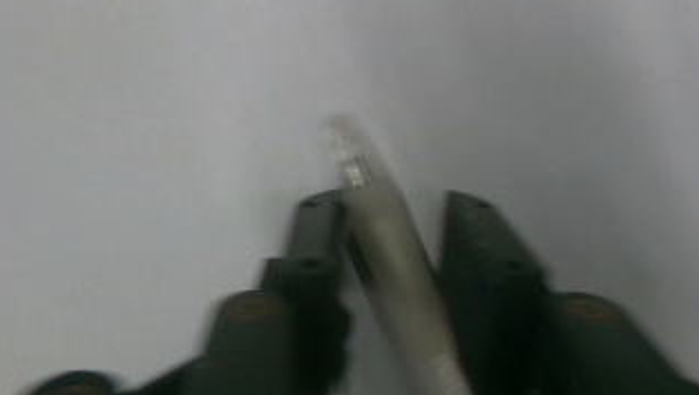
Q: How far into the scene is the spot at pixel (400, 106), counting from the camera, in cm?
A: 11.0 cm
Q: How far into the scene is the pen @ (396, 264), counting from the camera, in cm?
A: 8.7 cm
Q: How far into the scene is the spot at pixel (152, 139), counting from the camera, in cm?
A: 10.9 cm
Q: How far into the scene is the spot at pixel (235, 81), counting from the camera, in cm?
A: 10.9 cm
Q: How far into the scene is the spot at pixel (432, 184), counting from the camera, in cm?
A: 11.0 cm
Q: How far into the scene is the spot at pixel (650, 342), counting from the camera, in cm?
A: 6.3 cm
